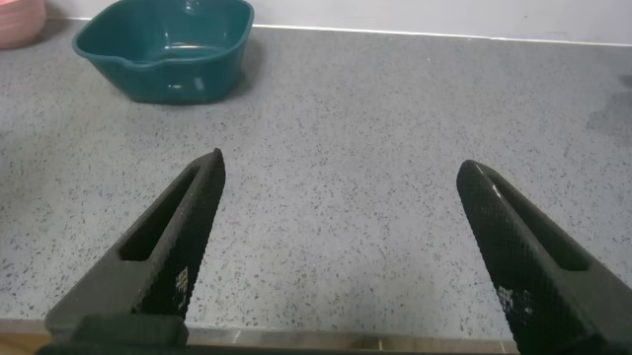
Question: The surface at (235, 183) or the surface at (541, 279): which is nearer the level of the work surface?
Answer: surface at (235, 183)

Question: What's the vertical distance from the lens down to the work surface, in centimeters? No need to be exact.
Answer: 25

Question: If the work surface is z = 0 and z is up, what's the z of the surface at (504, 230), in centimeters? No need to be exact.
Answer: 18

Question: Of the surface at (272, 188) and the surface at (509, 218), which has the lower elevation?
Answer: surface at (272, 188)

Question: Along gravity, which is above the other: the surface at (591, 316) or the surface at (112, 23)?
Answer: surface at (591, 316)

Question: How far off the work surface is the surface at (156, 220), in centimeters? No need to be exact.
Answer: 18

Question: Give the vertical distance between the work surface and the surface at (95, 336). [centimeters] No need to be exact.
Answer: 19

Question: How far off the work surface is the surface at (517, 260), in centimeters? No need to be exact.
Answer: 18

